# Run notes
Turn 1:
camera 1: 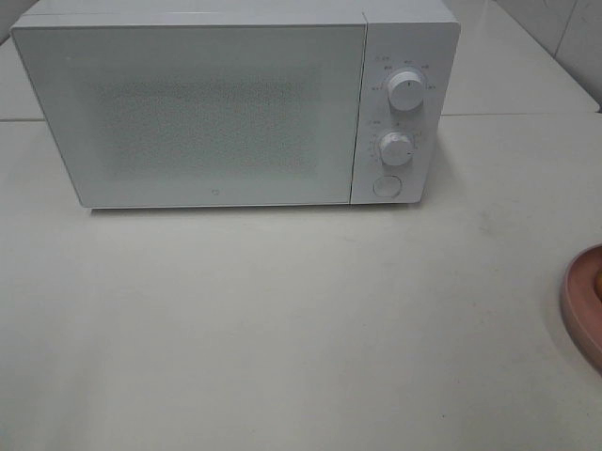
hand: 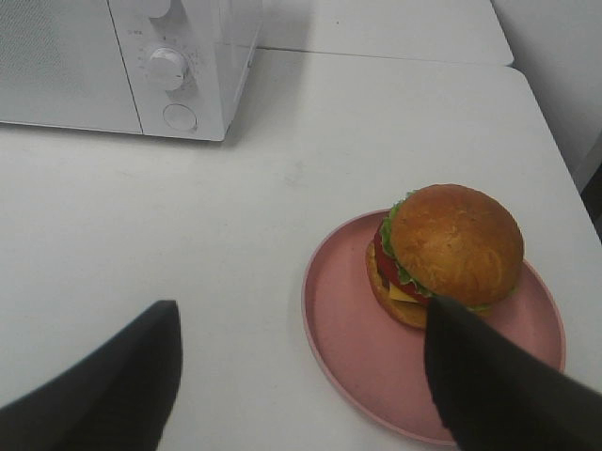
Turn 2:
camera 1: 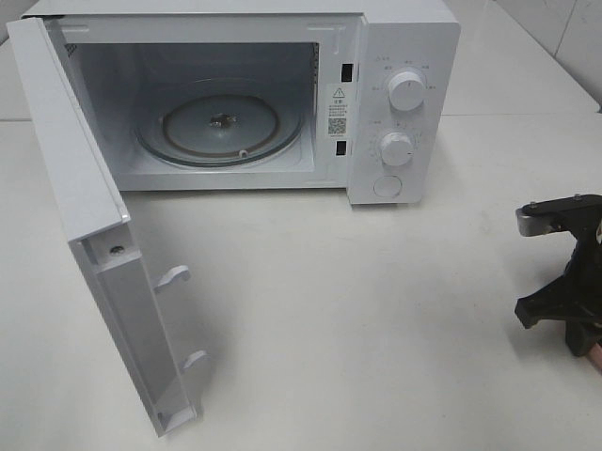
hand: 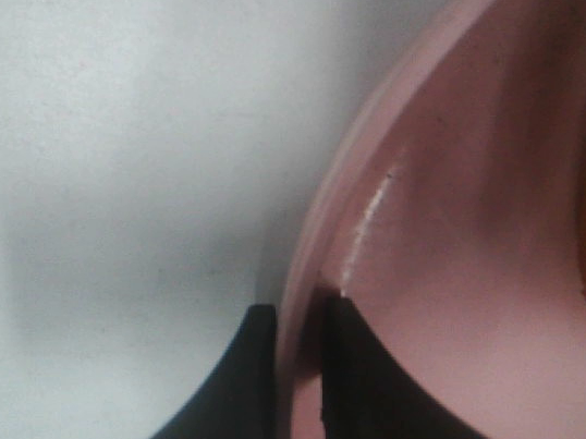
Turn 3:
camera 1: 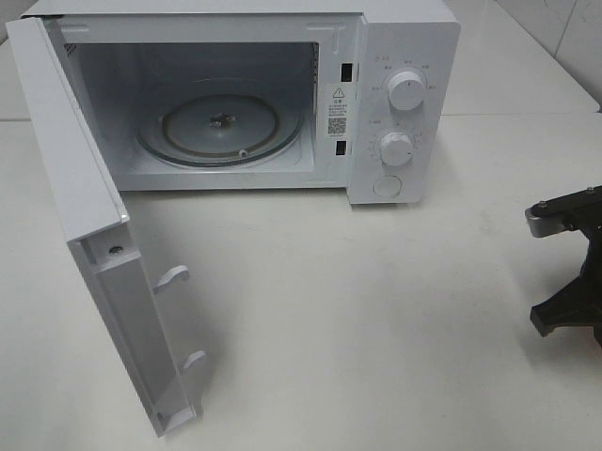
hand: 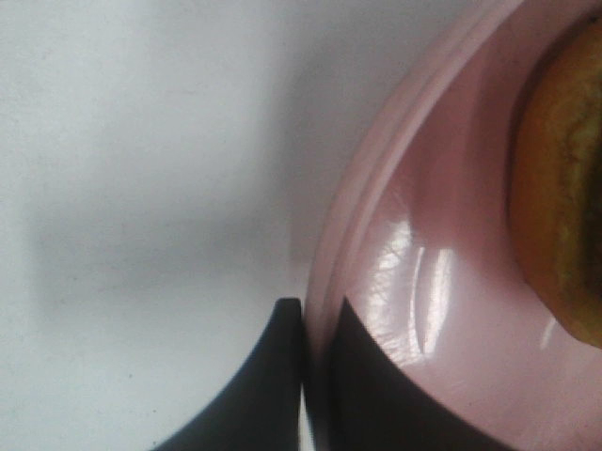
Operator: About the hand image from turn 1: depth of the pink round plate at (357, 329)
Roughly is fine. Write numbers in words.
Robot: Fifteen inches
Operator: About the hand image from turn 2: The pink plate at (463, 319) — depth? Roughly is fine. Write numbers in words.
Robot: Five inches
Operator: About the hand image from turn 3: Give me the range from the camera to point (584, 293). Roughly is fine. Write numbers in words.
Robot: Five inches
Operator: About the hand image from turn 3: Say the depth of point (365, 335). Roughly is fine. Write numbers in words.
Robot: Four inches
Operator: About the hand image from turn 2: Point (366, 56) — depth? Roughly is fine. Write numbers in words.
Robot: Four inches
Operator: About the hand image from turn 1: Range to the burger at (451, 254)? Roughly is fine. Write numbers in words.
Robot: Thirteen inches
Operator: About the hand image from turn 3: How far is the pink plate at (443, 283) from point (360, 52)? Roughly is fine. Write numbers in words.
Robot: Three inches
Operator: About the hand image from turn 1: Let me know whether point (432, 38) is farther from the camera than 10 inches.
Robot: Yep
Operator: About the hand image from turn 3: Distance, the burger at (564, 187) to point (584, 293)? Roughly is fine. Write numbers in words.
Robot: One inch
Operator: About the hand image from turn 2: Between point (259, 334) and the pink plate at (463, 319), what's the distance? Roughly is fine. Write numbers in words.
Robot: Two inches
